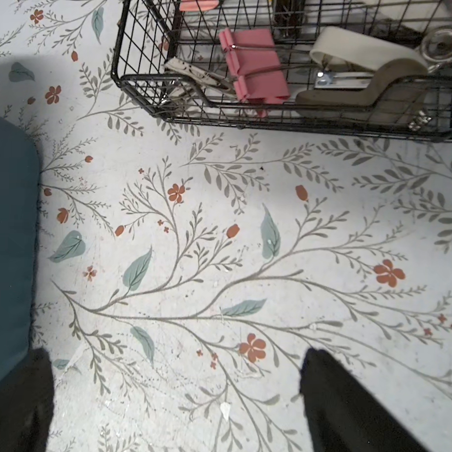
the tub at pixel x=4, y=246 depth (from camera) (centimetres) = 22
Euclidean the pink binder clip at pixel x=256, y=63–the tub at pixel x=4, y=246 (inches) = 8
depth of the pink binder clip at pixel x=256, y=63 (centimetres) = 21
